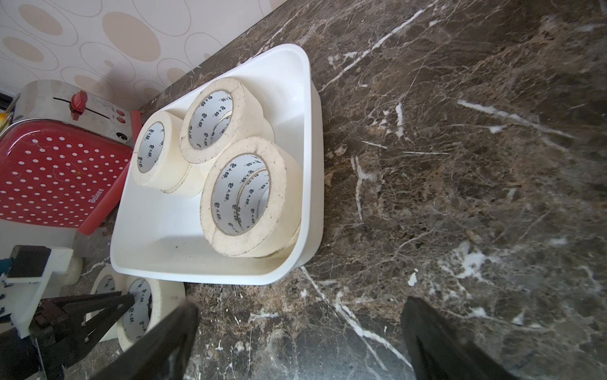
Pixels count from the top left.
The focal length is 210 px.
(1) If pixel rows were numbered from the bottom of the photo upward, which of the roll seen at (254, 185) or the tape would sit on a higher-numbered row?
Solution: the tape
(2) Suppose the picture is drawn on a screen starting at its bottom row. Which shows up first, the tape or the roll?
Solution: the roll
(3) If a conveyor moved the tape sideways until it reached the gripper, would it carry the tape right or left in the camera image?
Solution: right
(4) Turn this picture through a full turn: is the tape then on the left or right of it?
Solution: left
